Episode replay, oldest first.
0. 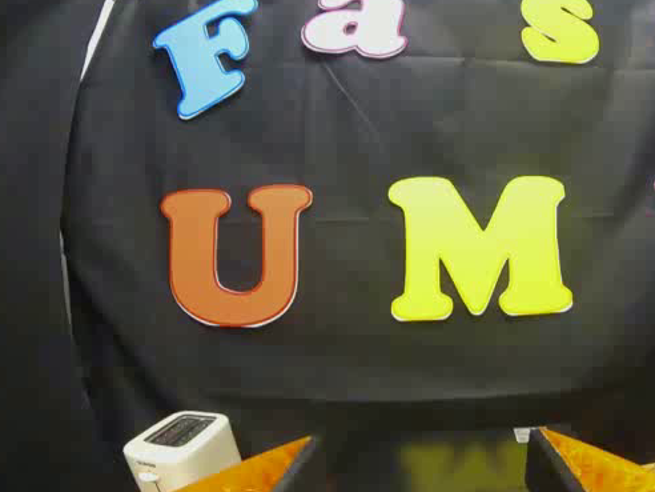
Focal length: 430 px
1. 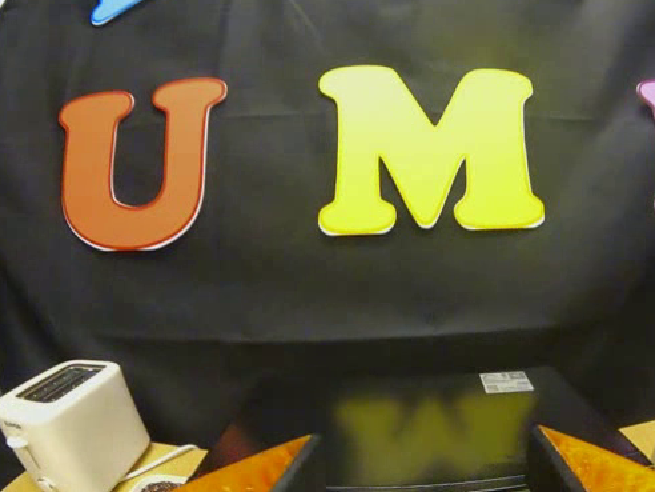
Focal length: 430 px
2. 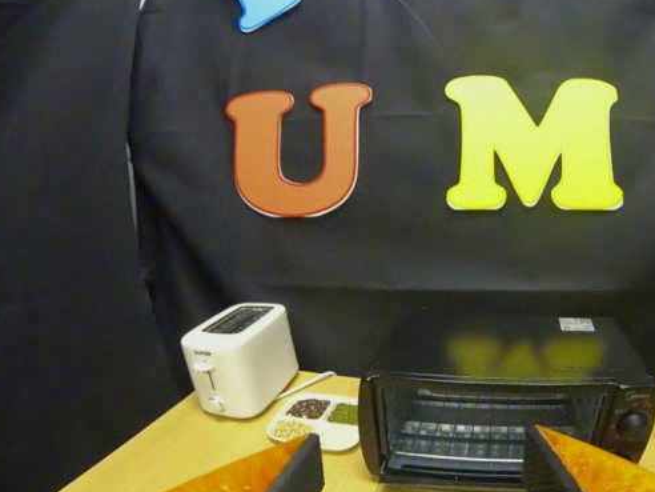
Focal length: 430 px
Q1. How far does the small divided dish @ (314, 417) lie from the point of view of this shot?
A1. 610 mm.

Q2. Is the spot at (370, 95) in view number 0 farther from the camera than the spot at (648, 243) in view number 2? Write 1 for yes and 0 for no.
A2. 1

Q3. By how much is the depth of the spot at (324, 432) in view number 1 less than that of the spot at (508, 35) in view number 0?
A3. 437 mm.

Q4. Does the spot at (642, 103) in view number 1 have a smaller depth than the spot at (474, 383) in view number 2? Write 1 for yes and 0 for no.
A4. 0

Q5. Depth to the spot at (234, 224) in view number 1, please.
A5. 597 mm.

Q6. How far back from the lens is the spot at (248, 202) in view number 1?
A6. 597 mm.

